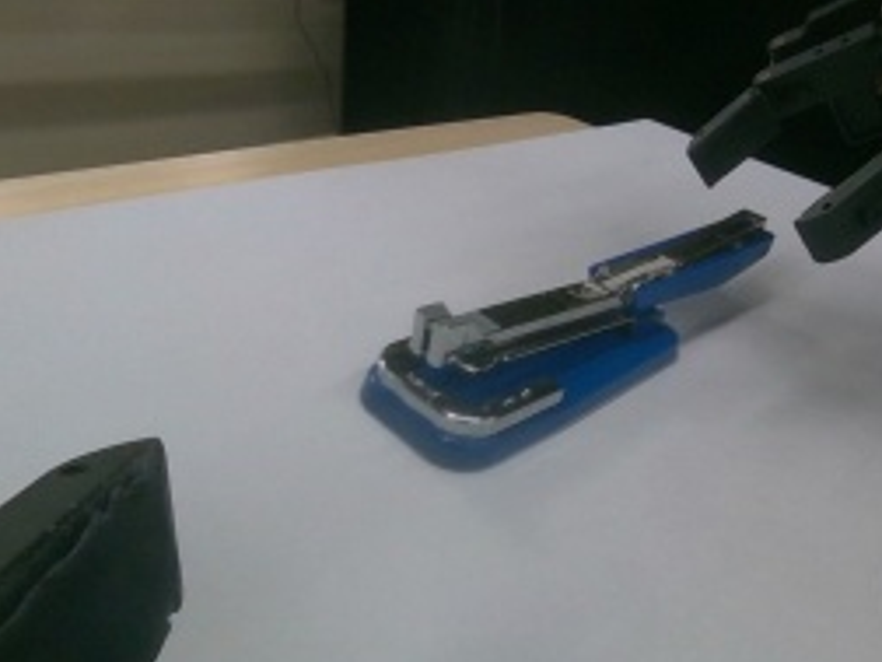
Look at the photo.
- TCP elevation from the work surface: 8.5 cm
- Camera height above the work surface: 15.7 cm
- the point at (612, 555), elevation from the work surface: 0.0 cm
